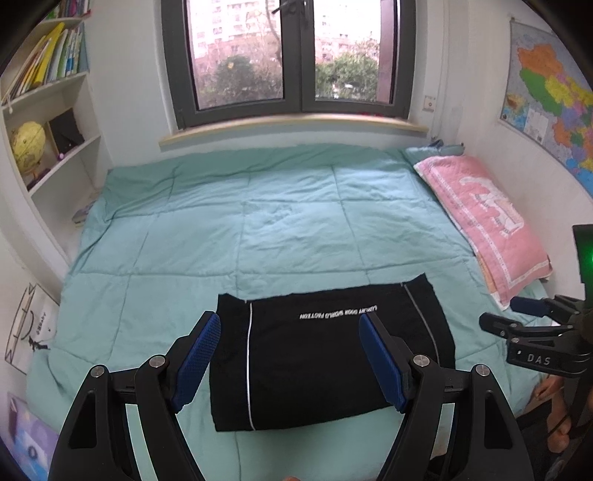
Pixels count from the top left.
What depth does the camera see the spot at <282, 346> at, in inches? About 17 in.
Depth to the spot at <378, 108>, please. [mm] About 958 mm.
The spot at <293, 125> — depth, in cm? About 92 cm.
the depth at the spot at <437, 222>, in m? About 0.76 m.
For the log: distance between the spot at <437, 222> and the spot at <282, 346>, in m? About 0.74 m.
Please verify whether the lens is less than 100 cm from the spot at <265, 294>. Yes.
